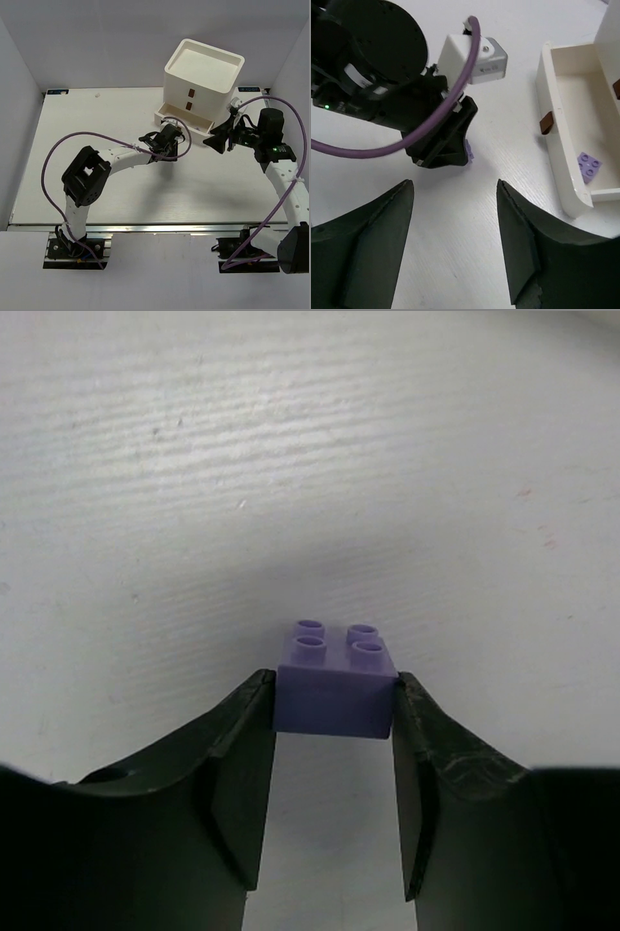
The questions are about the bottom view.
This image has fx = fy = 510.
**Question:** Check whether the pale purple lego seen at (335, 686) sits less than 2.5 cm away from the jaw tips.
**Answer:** Yep

